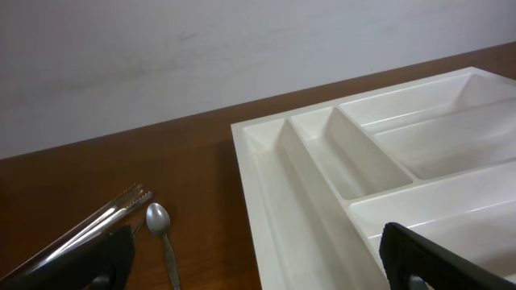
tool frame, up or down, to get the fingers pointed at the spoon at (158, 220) down
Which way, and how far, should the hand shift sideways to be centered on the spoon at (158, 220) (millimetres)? left: 123 millimetres
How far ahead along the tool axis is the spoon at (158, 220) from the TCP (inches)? 7.0 inches
